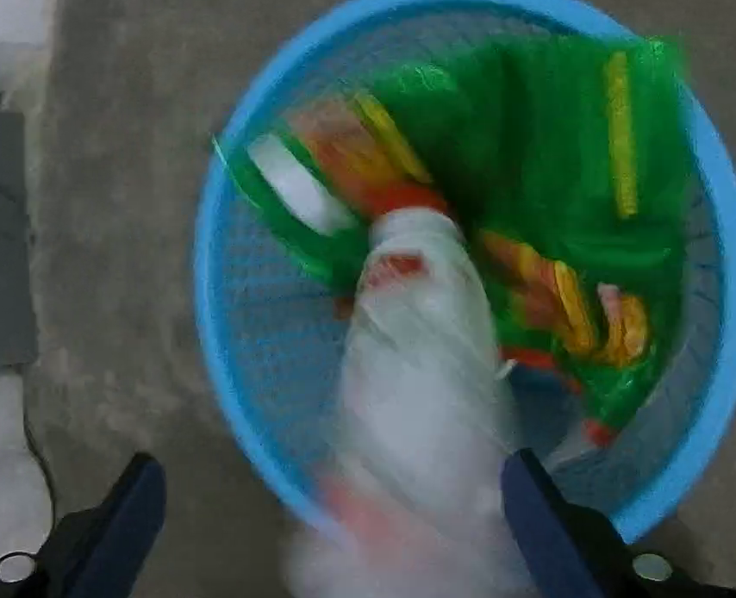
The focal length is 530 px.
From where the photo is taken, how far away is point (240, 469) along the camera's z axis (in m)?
0.589

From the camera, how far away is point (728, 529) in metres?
0.302

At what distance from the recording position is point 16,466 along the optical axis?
97.5cm

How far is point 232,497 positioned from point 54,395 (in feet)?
1.786

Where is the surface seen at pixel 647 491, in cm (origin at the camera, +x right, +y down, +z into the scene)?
(9.3, 6.1, 15.0)

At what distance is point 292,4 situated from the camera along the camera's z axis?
50.7cm

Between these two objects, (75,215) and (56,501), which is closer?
(75,215)

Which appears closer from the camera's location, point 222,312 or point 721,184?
point 721,184

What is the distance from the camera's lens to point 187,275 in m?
0.621

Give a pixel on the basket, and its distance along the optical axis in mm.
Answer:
(233,364), 263 mm

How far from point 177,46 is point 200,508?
24.38 inches

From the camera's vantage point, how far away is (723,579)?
0.300 m

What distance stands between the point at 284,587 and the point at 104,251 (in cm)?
55.0

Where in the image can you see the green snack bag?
(544, 148)

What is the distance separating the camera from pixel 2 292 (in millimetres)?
876

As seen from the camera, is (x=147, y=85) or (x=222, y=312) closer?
(x=222, y=312)

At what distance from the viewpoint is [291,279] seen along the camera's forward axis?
0.290 m

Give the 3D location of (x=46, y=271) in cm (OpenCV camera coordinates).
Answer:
(-61.0, -6.0, 88.3)

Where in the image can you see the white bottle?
[423, 364]

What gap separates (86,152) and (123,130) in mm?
128
